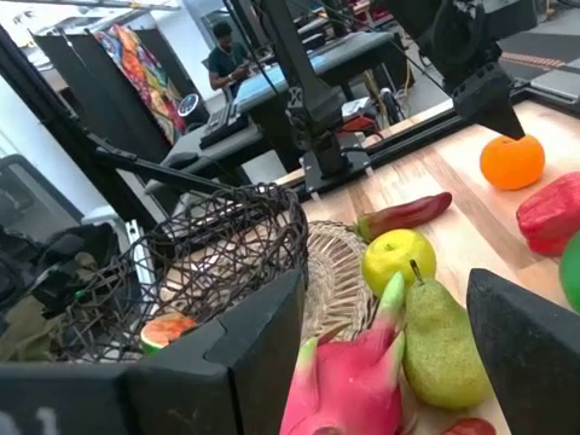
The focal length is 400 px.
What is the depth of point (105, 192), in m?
0.672
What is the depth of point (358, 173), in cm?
71.4
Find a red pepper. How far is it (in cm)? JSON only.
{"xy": [569, 204], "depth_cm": 35.3}
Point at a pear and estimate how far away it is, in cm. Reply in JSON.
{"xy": [446, 375], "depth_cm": 27.3}
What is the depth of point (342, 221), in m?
0.616
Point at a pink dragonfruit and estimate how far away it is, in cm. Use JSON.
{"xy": [343, 402], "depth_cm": 25.9}
